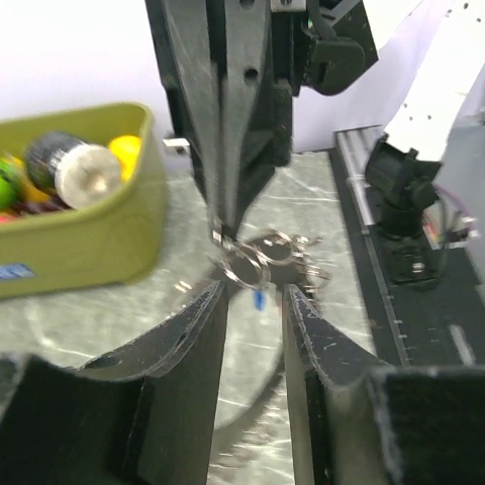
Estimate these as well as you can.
Input: For alignment with the green bin seen at (x=105, y=243), what lateral step should the arm take? Measure in cm.
Output: 20.8 centimetres left
Input: how far is the green bin seen at (x=105, y=243) in front of gripper along the direction its pointing
Measure in cm.
Output: approx. 24.0 centimetres
